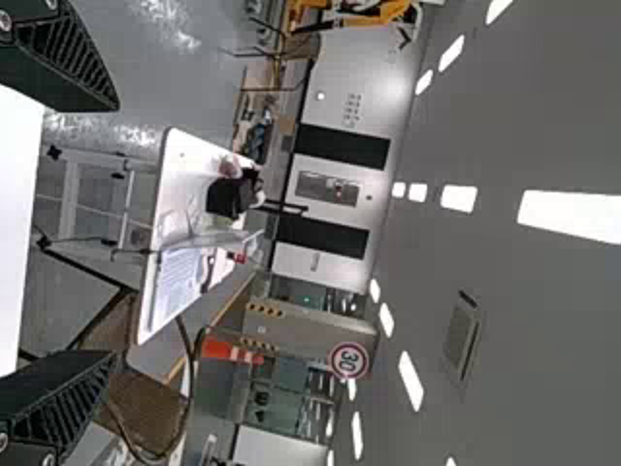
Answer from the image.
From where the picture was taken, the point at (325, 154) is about 9.482 m away.
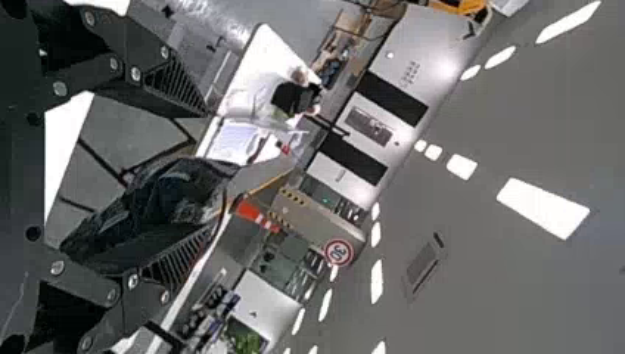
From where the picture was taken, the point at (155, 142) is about 2.027 m away.
